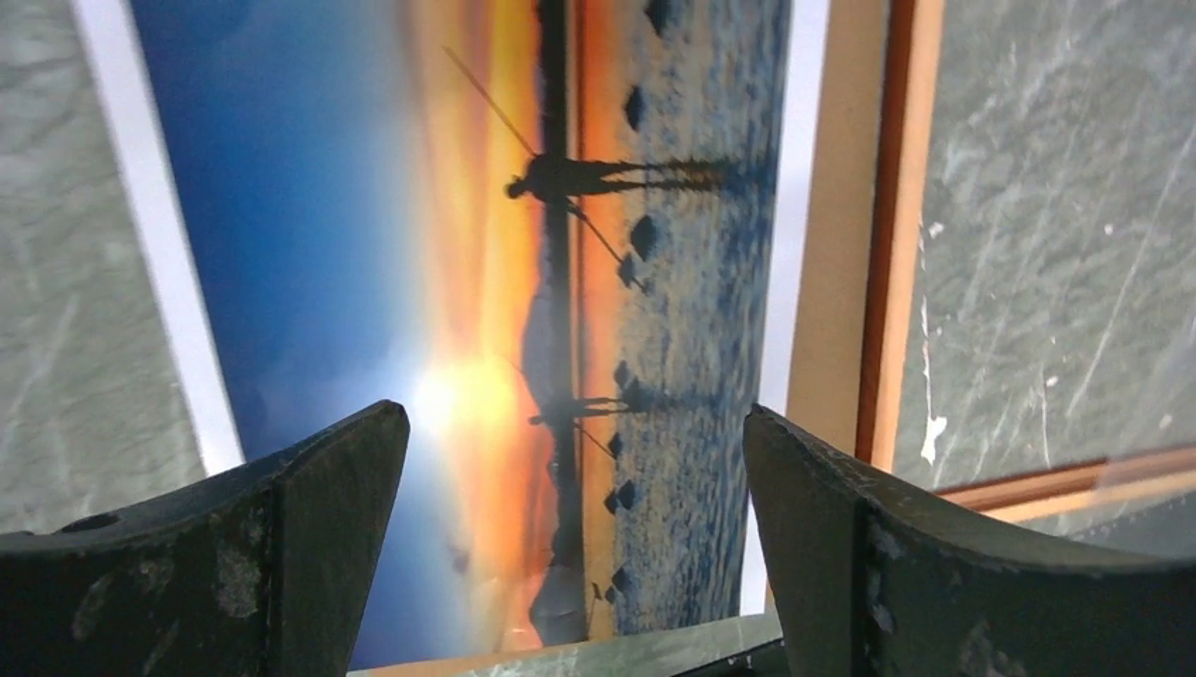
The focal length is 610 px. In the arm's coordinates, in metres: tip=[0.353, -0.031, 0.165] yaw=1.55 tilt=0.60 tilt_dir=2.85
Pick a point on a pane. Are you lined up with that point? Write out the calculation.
Pane: pixel (1052, 330)
Spot straight below the gripper: (528, 280)
Gap right in the image ≈ 0.312 m
Gap up in the image ≈ -0.041 m
Image right, in the arm's axes = (cos(yaw), sin(yaw)) = (cos(1.55), sin(1.55)) = (0.021, 1.000)
Image up, in the arm's axes = (-sin(yaw), cos(yaw)) = (-1.000, 0.021)
Move = gap right × image right + gap up × image up = 0.312 × (0.021, 1.000) + (-0.041) × (-1.000, 0.021) = (0.048, 0.311) m
Target = tip + move = (0.353, -0.031) + (0.048, 0.311) = (0.401, 0.280) m
Distance to move = √(0.048² + 0.311²) = 0.315 m
Lined up (within 0.02 m)? 0.315 ≥ 0.02, so no
